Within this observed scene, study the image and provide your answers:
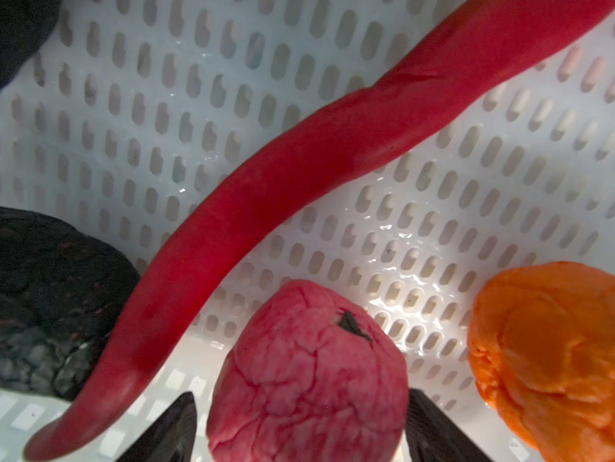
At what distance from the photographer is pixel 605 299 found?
7.7cm

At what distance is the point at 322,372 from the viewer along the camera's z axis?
7.0cm

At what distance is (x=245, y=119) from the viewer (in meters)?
0.107

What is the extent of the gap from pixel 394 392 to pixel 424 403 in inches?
0.53

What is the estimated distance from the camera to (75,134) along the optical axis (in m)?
0.109

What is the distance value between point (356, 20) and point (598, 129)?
100mm

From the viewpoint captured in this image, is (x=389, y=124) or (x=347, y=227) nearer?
(x=389, y=124)

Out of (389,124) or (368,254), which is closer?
(389,124)

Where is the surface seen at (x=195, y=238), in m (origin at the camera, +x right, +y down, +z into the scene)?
(-0.040, 0.003, 0.091)

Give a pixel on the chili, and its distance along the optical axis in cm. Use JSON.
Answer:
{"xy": [300, 180], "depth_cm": 9.1}

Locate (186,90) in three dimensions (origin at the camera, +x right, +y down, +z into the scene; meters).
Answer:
(-0.048, -0.051, 0.104)

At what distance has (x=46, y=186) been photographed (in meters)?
0.115

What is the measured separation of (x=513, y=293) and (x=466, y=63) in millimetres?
75

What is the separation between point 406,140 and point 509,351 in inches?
2.90

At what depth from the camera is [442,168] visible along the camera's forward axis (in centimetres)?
11.1

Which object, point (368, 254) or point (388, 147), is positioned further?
point (368, 254)

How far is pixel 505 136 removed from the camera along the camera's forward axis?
0.108 m

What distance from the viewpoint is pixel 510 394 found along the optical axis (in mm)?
86
